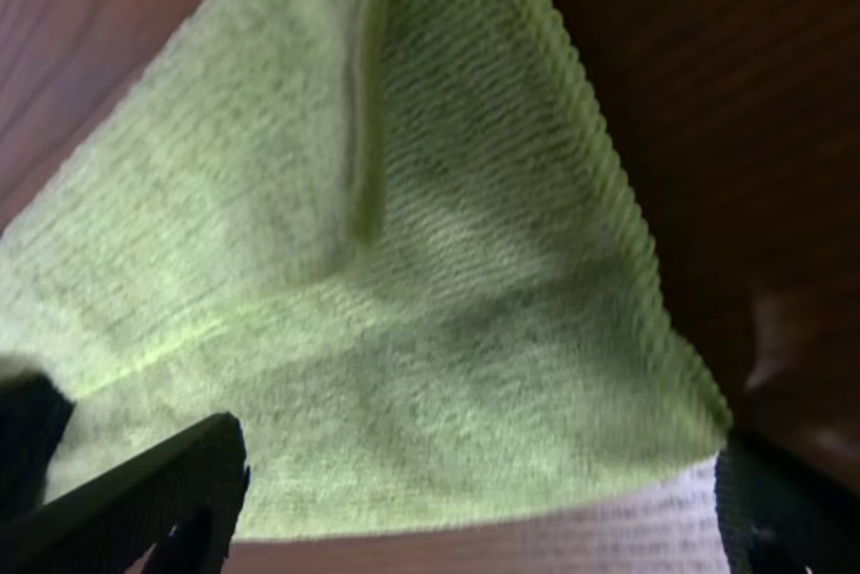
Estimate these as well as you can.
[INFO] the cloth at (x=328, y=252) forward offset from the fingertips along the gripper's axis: 4 centimetres
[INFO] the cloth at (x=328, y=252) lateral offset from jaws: 3 centimetres to the left
